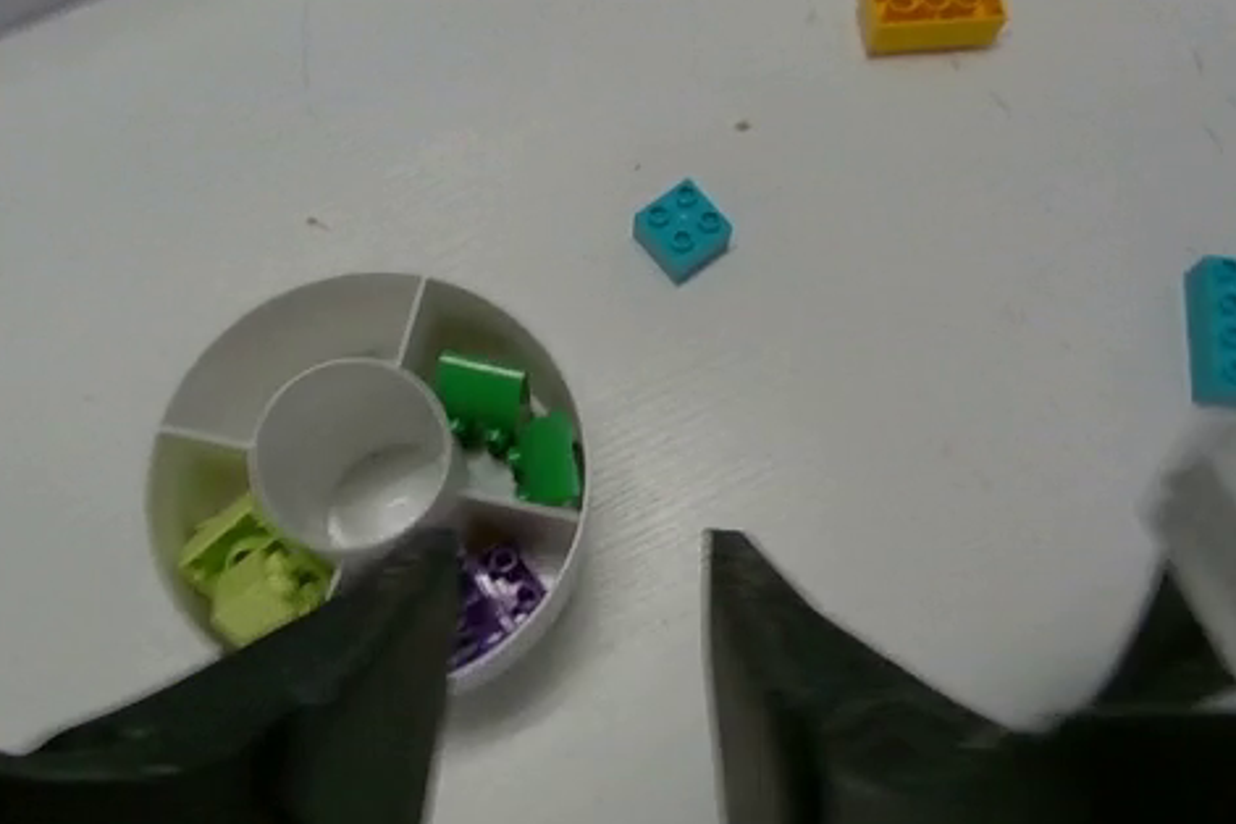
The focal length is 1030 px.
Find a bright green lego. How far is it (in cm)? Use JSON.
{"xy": [544, 460], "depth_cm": 35.6}
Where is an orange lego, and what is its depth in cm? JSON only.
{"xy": [925, 9], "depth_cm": 48.9}
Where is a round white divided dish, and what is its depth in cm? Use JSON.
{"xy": [305, 408], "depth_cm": 33.1}
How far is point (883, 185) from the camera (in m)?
0.483
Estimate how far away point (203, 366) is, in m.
0.353
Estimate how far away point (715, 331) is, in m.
0.460
